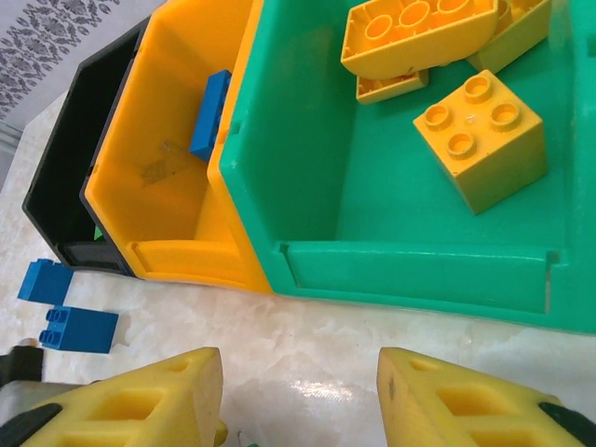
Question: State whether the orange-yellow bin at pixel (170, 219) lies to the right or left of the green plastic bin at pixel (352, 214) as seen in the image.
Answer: left

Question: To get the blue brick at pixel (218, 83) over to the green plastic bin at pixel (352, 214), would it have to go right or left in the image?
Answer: right

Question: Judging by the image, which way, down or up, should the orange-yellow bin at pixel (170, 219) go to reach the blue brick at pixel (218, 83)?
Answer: up

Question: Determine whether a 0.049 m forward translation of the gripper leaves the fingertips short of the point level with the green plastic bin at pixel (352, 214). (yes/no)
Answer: yes

